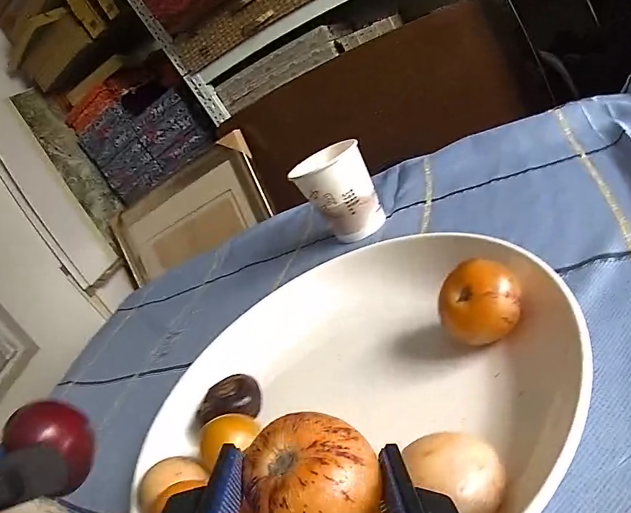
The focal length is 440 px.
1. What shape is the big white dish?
Round, with a raised rim
2. Which has the larger depth value, the surface at (x=197, y=420) or the surface at (x=342, y=259)?
The surface at (x=342, y=259).
3. Would the surface at (x=607, y=119) be more than 30 inches from the camera in this shot?
No.
4. Give the 3D distance separating the surface at (x=607, y=119) and the plate at (x=367, y=315).
12.9 inches.
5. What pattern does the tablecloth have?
The blue cloth is crossed by dark and pale yellowish lines.
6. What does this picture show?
A gripper is at a piece of red-streaked, orange-toned fruit in a white dish holding other round items, on a table with a blue cloth and a paper cup, with shelves and a picture frame behind.
7. need distance the surface at (x=484, y=267) to the surface at (x=197, y=420)
8.0 inches.
